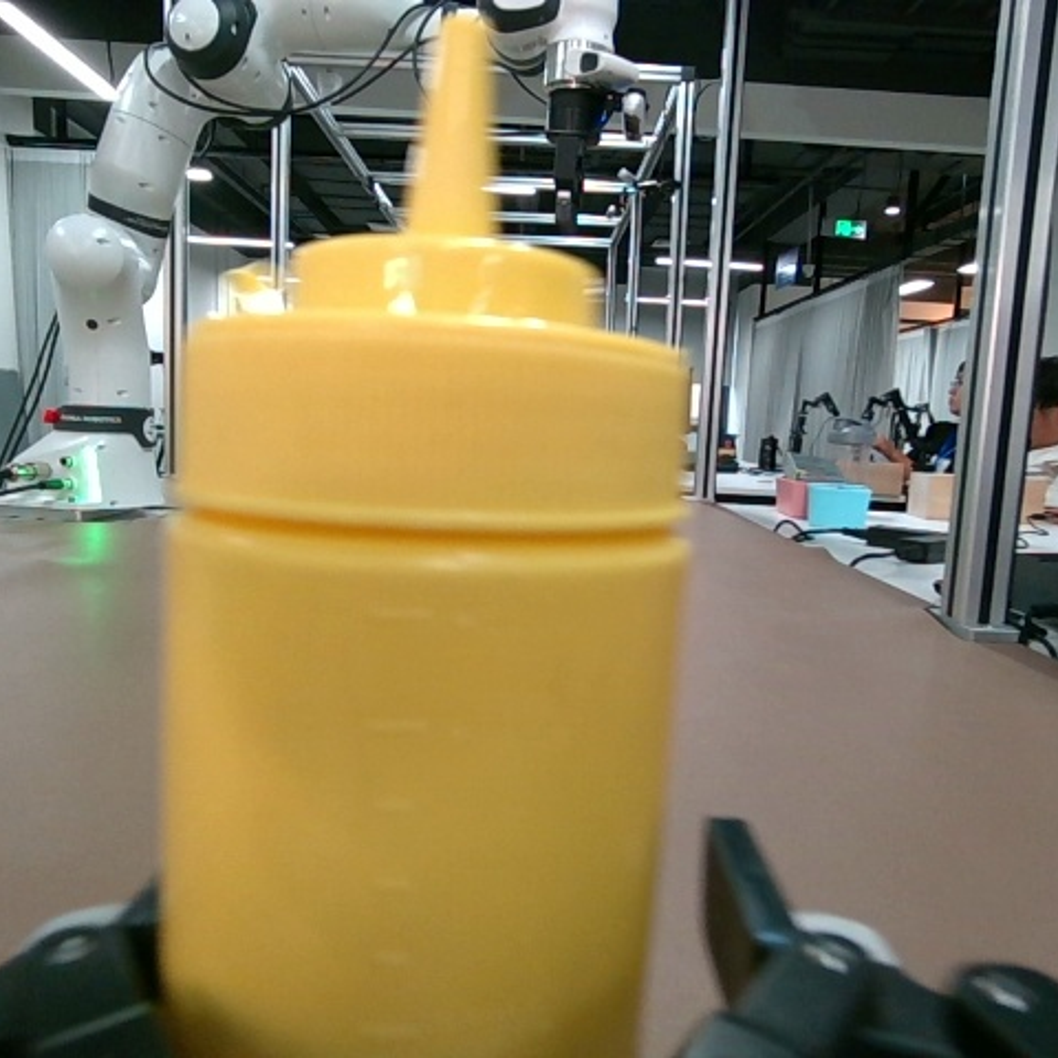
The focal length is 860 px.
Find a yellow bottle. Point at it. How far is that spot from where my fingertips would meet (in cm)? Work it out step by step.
Where the fingertips would meet: pixel (487, 843), depth ~ 16.4 cm
Yellow bottle: pixel (428, 560), depth ~ 7.8 cm
Ahead = object depth - fingertip depth = 7.8 - 16.4 = -8.6 cm
Right of the fingertips ~ 0.0 cm
Down from the fingertips ~ -5.7 cm
Distance = sqrt(ahead**2 + right**2 + down**2) = sqrt((-8.6)**2 + 0.0**2 + (-5.7)**2) = 10.3 cm
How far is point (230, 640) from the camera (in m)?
0.08
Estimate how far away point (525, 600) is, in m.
0.08
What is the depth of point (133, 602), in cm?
66.7
